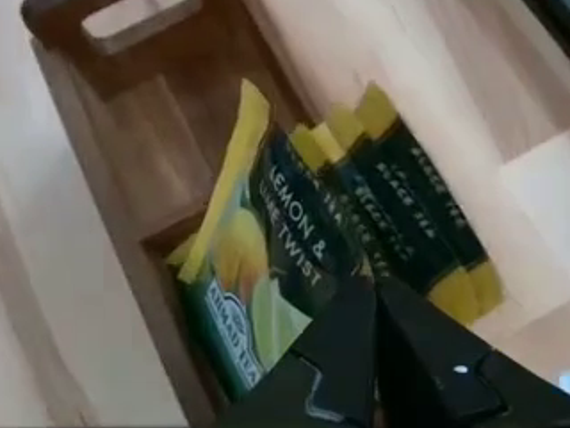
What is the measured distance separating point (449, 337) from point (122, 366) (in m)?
0.163

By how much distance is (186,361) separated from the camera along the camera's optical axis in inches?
7.17

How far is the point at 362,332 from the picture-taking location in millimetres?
80

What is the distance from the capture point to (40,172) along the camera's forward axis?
0.242 meters

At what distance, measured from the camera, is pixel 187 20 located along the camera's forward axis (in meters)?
0.223

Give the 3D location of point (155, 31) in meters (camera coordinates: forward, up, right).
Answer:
(0.224, 0.070, -0.049)

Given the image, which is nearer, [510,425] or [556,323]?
[510,425]

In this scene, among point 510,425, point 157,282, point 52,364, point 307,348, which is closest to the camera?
point 510,425

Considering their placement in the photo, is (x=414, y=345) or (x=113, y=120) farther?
(x=113, y=120)

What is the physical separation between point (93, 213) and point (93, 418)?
7.7 centimetres

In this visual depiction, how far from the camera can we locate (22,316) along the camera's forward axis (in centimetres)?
22.4

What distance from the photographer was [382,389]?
0.090 metres

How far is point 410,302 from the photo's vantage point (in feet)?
0.299

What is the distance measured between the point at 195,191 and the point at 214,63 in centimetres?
5.5

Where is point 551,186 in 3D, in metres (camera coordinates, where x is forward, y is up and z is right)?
(0.213, 0.010, 0.101)

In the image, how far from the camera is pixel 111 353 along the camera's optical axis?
0.215 meters

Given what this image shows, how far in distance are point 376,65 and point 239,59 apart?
0.186 feet
